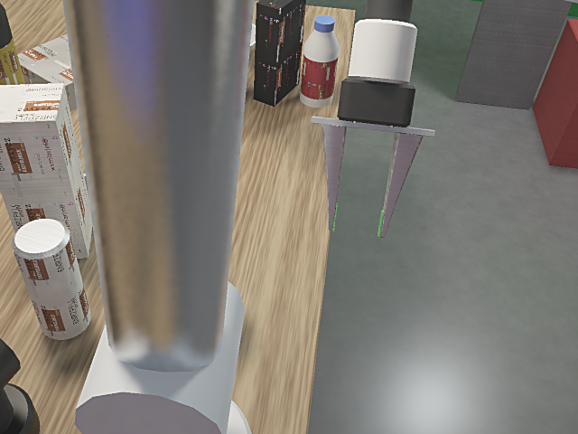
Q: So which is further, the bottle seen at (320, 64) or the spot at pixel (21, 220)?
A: The bottle seen at (320, 64)
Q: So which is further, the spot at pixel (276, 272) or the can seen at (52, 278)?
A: The spot at pixel (276, 272)
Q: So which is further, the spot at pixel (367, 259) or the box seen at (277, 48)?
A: The spot at pixel (367, 259)
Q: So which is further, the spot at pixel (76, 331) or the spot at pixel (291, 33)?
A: The spot at pixel (291, 33)
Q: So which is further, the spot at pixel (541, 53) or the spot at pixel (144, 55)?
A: The spot at pixel (541, 53)
